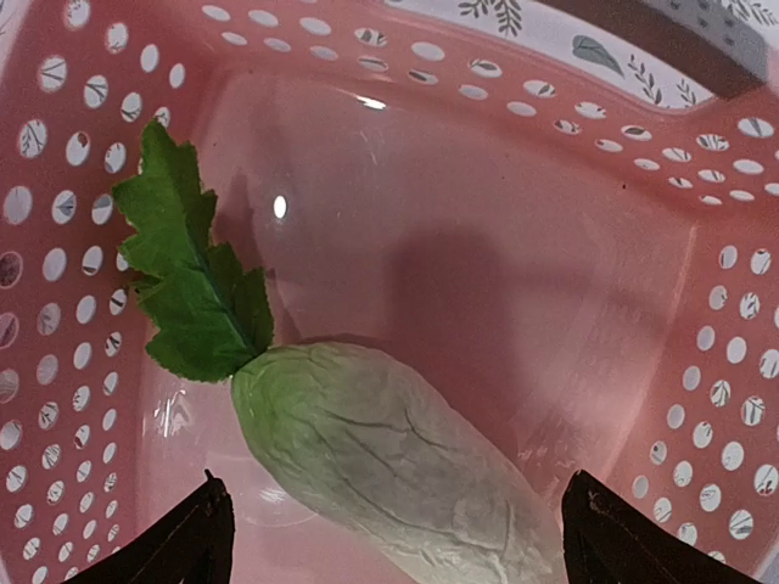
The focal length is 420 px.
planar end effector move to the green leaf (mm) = 49 left, then 49 up
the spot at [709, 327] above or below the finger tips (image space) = above
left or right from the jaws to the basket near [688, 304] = right
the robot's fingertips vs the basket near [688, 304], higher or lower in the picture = lower
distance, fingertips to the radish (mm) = 11
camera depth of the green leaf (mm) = 93
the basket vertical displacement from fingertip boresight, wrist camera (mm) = 28 up
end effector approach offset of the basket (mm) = 50
